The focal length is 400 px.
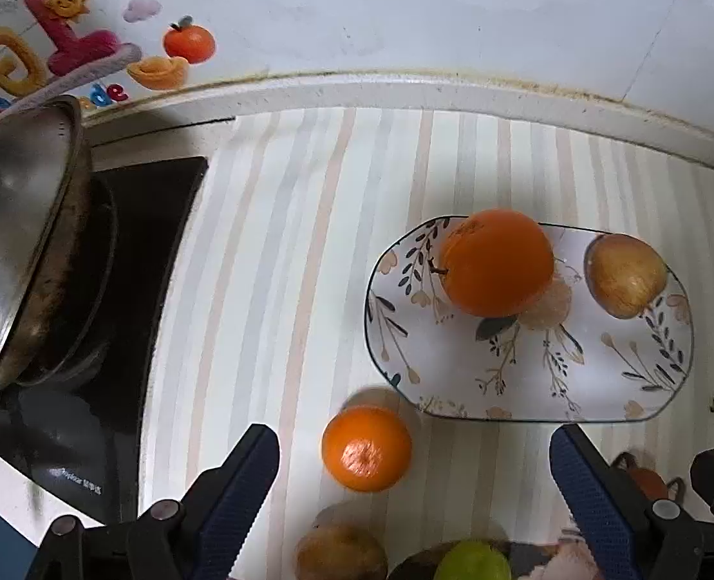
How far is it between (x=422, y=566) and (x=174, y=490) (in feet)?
0.74

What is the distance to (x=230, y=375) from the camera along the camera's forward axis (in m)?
0.33

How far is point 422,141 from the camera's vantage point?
1.217 ft

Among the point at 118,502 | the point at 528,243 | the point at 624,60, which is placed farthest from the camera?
the point at 118,502

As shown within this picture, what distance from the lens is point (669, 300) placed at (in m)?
0.26

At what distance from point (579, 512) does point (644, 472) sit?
0.733ft

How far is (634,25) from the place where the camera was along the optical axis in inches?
8.63

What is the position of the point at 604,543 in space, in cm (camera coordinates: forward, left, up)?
(6.1, -5.3, -5.6)

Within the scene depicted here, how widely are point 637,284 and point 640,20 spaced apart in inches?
9.26

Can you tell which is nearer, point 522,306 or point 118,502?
point 522,306

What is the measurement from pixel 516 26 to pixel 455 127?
127 millimetres

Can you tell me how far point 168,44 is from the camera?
0.33 meters

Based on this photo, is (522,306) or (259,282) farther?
(259,282)

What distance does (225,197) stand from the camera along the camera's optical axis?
385 mm

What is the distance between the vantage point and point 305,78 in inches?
14.65

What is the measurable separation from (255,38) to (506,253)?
314mm

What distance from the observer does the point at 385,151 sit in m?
0.37

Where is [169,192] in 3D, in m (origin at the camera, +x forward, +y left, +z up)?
(0.397, 0.211, 0.109)

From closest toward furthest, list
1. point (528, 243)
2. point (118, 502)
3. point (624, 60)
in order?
1. point (528, 243)
2. point (624, 60)
3. point (118, 502)

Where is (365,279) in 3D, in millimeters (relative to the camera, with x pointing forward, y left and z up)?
(333, -7, 9)

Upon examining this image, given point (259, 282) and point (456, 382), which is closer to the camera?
point (456, 382)

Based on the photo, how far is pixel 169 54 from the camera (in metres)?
0.34

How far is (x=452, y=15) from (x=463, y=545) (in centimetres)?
42.4
